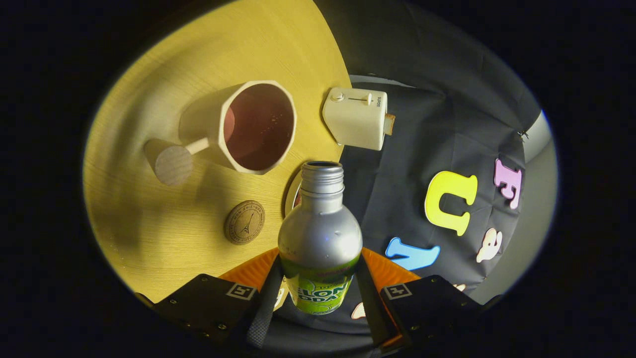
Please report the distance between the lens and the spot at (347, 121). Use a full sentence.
Measured from the camera, the spot at (347, 121) is 38.2 cm away.
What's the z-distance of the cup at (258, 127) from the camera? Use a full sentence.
The cup at (258, 127) is at a depth of 16.0 cm.
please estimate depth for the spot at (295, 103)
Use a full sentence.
The spot at (295, 103) lies at roughly 29.6 cm from the camera.
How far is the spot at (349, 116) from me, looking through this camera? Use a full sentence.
The range from the camera to the spot at (349, 116) is 36.4 cm.
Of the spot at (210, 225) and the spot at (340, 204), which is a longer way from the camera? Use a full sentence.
Of the spot at (210, 225) and the spot at (340, 204), the more remote from the camera is the spot at (210, 225).
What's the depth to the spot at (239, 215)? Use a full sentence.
By my estimate, the spot at (239, 215) is 23.6 cm from the camera.
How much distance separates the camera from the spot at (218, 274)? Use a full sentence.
From the lens, the spot at (218, 274) is about 19.9 cm away.
